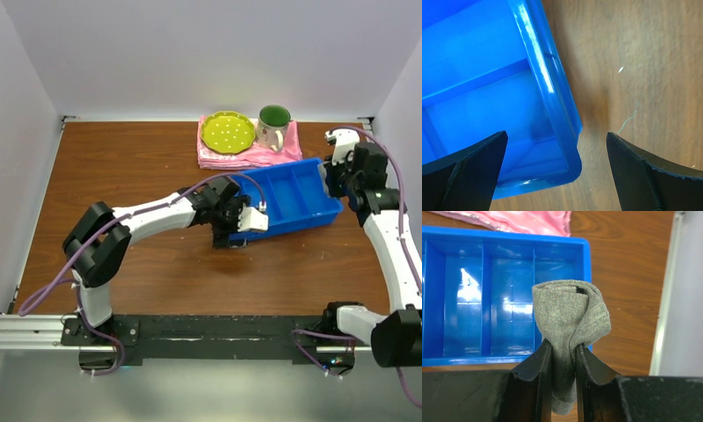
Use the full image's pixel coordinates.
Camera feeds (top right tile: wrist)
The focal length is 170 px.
Estimate the distance between the fingertips and the bin at pixel (549, 83). Measure in centimetres. -> I'd put it at 5.5 cm.
